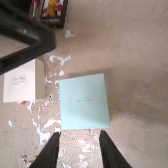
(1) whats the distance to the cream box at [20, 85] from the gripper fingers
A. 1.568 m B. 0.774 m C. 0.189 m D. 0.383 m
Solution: C
